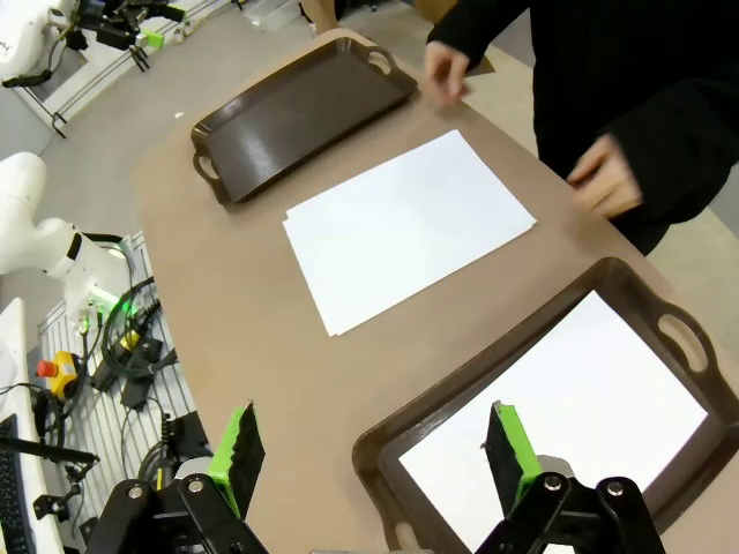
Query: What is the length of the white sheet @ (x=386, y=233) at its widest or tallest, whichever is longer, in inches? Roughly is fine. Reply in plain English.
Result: Roughly 12 in at its longest.
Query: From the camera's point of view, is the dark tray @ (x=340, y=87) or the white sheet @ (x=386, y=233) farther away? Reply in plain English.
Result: Looks like the dark tray.
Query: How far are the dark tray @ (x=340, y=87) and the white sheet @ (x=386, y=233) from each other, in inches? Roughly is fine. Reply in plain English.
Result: Just about 14 in.
